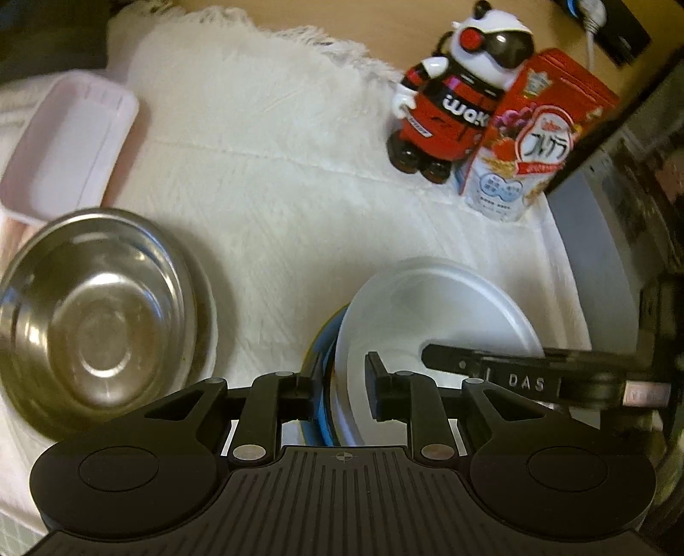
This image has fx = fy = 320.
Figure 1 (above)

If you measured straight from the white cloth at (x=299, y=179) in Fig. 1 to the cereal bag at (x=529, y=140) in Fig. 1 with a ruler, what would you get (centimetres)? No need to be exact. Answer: The distance from the white cloth at (x=299, y=179) in Fig. 1 to the cereal bag at (x=529, y=140) in Fig. 1 is 27 cm.
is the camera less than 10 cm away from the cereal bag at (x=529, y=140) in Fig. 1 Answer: No
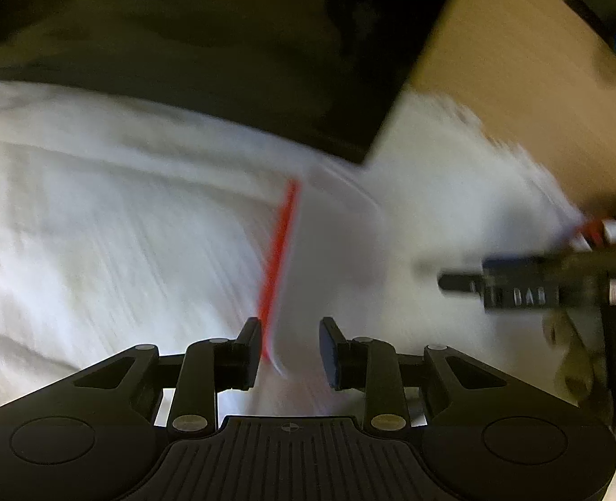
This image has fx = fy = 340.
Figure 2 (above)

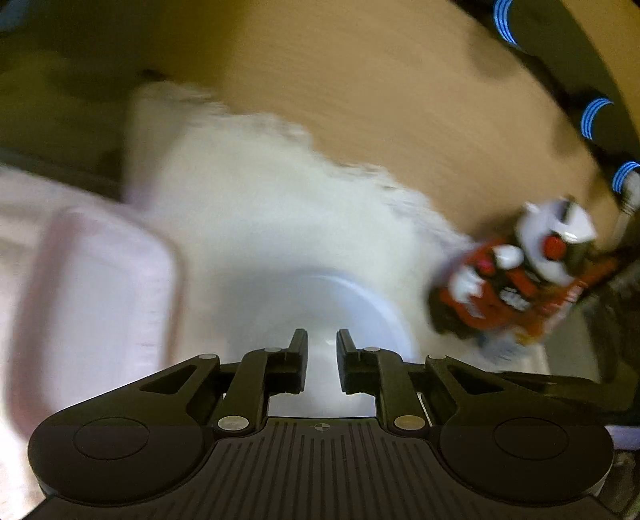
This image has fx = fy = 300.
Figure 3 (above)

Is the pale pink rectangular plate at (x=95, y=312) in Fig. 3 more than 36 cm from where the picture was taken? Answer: No
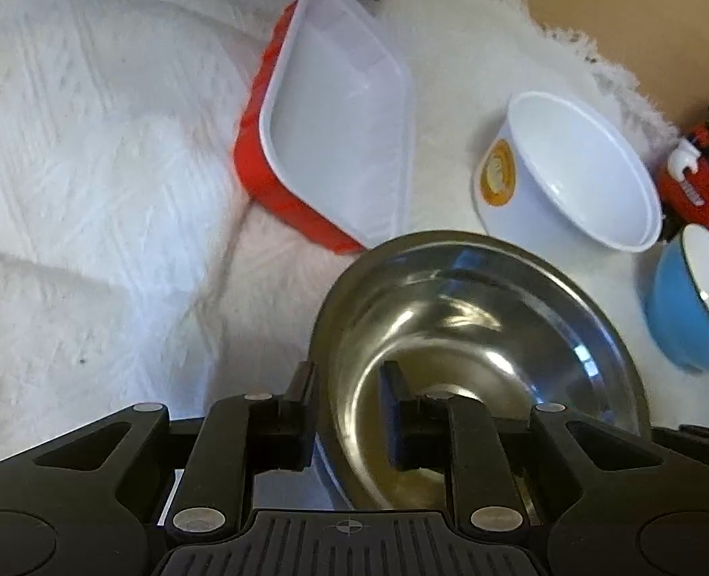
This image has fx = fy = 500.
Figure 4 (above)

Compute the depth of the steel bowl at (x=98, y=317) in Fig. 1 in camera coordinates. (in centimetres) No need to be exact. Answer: The estimated depth of the steel bowl at (x=98, y=317) in Fig. 1 from the camera is 20 cm.
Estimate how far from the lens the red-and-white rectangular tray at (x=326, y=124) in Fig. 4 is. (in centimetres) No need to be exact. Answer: The z-distance from the camera to the red-and-white rectangular tray at (x=326, y=124) in Fig. 4 is 31 cm.
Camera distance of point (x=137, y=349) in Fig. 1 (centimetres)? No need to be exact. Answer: The distance from the camera to point (x=137, y=349) in Fig. 1 is 20 cm.
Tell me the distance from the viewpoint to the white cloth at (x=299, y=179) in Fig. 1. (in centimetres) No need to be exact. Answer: The estimated depth of the white cloth at (x=299, y=179) in Fig. 1 from the camera is 33 cm.
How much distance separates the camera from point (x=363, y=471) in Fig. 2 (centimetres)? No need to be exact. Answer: The distance between the camera and point (x=363, y=471) in Fig. 2 comes out to 5 cm.
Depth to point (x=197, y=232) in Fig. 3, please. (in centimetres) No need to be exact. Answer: Seen from the camera, point (x=197, y=232) in Fig. 3 lies at a depth of 24 cm.
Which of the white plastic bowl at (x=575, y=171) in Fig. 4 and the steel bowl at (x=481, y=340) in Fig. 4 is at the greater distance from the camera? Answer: Between the white plastic bowl at (x=575, y=171) in Fig. 4 and the steel bowl at (x=481, y=340) in Fig. 4, the one lying at greater depth is the white plastic bowl.
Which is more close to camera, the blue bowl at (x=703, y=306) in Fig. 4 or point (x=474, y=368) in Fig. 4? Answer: For the blue bowl at (x=703, y=306) in Fig. 4 versus point (x=474, y=368) in Fig. 4, closer to the camera is point (x=474, y=368) in Fig. 4.
